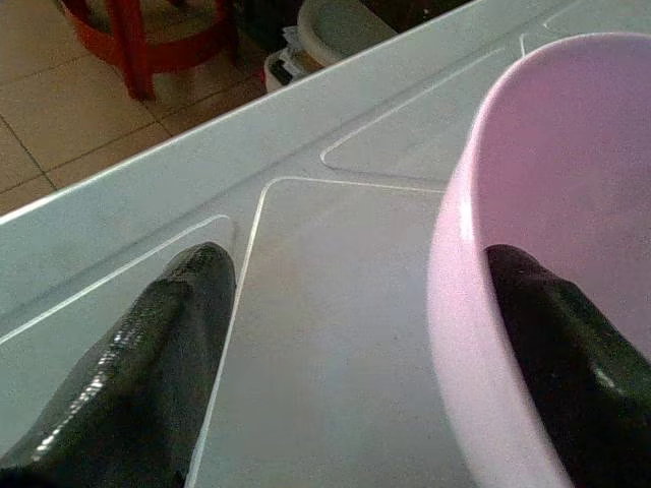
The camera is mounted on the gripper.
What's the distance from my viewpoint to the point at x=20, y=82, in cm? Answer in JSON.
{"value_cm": 95.9}
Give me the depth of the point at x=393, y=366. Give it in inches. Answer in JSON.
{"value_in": 4.3}
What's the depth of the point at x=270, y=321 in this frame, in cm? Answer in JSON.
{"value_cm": 10.7}
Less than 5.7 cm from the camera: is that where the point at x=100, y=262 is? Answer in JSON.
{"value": false}
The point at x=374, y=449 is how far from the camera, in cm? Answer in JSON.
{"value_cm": 9.8}
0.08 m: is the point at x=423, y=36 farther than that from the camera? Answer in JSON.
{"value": true}
